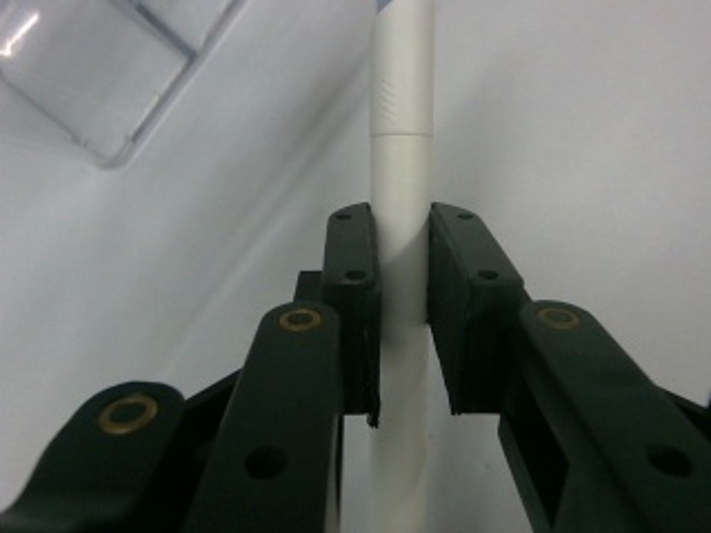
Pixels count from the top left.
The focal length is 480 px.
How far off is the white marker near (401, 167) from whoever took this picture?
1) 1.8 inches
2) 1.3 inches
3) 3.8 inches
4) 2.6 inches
3) 3.8 inches
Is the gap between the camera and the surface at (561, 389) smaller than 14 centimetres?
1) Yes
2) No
1) Yes
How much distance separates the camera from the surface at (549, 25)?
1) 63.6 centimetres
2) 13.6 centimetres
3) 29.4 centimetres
2) 13.6 centimetres
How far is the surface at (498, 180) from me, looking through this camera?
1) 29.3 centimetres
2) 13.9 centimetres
2) 13.9 centimetres
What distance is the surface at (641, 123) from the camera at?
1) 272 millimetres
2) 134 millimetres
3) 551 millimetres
2) 134 millimetres
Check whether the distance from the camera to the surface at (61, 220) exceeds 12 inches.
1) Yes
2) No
2) No
